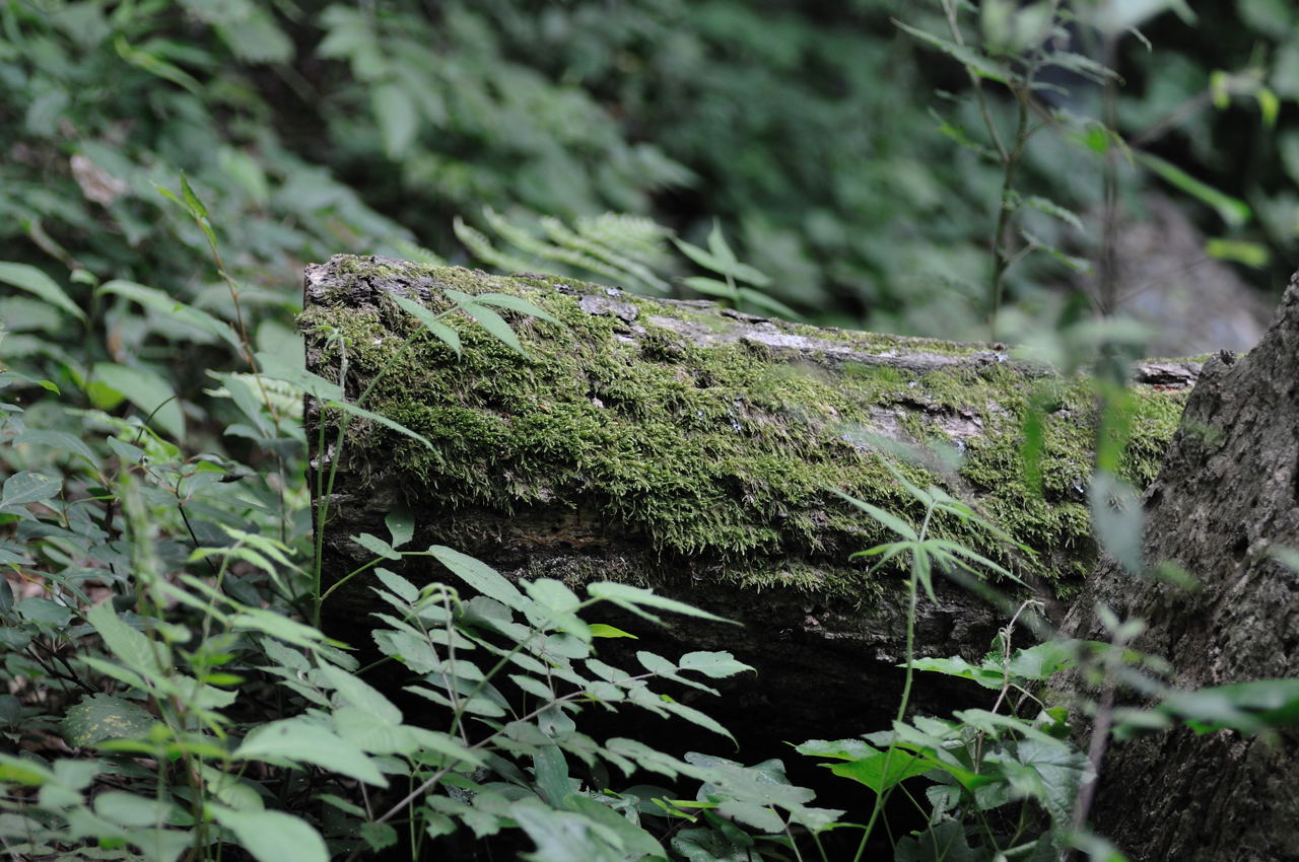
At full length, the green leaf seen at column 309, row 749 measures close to ten centimetres.
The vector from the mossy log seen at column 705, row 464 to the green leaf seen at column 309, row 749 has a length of fifty-eight centimetres.
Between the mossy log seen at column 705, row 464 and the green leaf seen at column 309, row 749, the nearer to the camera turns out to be the green leaf.
